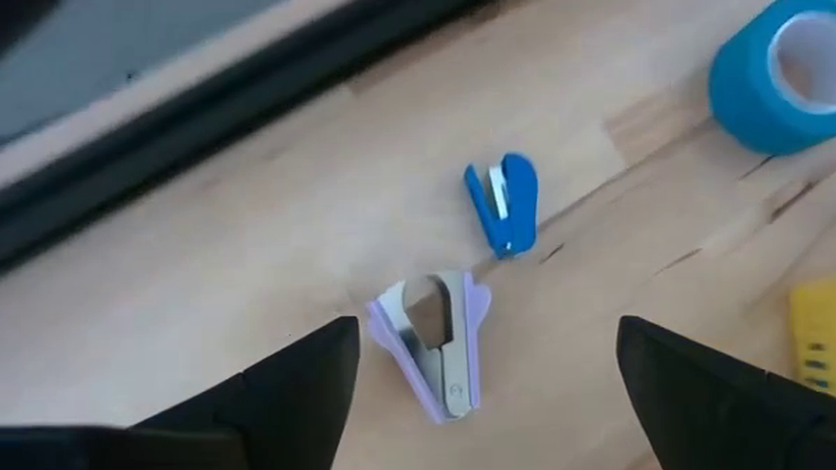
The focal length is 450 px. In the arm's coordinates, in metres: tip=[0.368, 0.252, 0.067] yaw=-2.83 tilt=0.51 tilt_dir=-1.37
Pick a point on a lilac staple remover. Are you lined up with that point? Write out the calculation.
Lilac staple remover: pixel (436, 342)
Where the gripper would land: (467, 333)
Offset right in the image ≈ -0.012 m
Offset up in the image ≈ -0.004 m
Image right, in the arm's axes = (cos(yaw), sin(yaw)) = (cos(-2.83), sin(-2.83)) = (-0.952, -0.307)
Image up, in the arm's axes = (-sin(yaw), cos(yaw)) = (0.307, -0.952)
Move = offset right * image right + offset up * image up = -0.012 * (-0.952, -0.307) + (-0.004) * (0.307, -0.952) = (0.010, 0.007) m
Goal = tip + move = (0.368, 0.252) + (0.010, 0.007) = (0.378, 0.259) m
Length of the move = sqrt(0.010^2 + 0.007^2) = 0.012 m
Lined up (within 0.02 m)? 0.012 < 0.02, so yes
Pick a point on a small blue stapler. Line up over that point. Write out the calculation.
Small blue stapler: pixel (503, 203)
Where the gripper would land: (467, 333)
Offset right in the image ≈ 0.014 m
Offset up in the image ≈ 0.049 m
Image right, in the arm's axes = (cos(yaw), sin(yaw)) = (cos(-2.83), sin(-2.83)) = (-0.952, -0.307)
Image up, in the arm's axes = (-sin(yaw), cos(yaw)) = (0.307, -0.952)
Move = offset right * image right + offset up * image up = 0.014 * (-0.952, -0.307) + 0.049 * (0.307, -0.952) = (0.002, -0.051) m
Goal = tip + move = (0.368, 0.252) + (0.002, -0.051) = (0.370, 0.201) m
Length of the move = sqrt(0.002^2 + (-0.051)^2) = 0.051 m
Already lined up (within 0.02 m)? 0.051 >= 0.02, so no
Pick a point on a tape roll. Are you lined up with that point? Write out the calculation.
Tape roll: pixel (804, 70)
Where the gripper would land: (467, 333)
Offset right in the image ≈ 0.151 m
Offset up in the image ≈ 0.113 m
Image right, in the arm's axes = (cos(yaw), sin(yaw)) = (cos(-2.83), sin(-2.83)) = (-0.952, -0.307)
Image up, in the arm's axes = (-sin(yaw), cos(yaw)) = (0.307, -0.952)
Move = offset right * image right + offset up * image up = 0.151 * (-0.952, -0.307) + 0.113 * (0.307, -0.952) = (-0.109, -0.154) m
Goal = tip + move = (0.368, 0.252) + (-0.109, -0.154) = (0.259, 0.098) m
Length of the move = sqrt((-0.109)^2 + (-0.154)^2) = 0.189 m
Lined up (within 0.02 m)? 0.189 >= 0.02, so no
